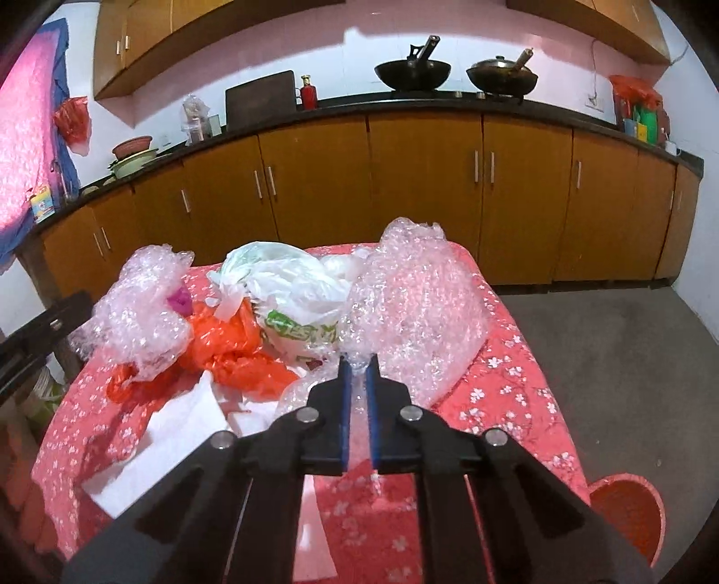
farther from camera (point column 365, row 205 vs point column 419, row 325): Point column 365, row 205.
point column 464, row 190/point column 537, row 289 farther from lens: Point column 537, row 289.
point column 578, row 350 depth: 75 cm.
